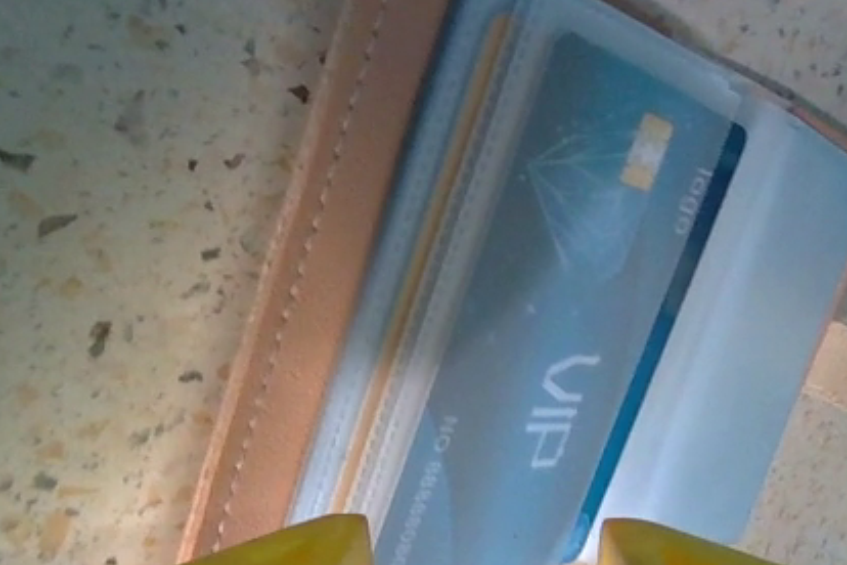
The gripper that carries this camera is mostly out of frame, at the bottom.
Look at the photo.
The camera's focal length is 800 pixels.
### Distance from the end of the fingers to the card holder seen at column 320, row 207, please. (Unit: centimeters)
4.6 cm

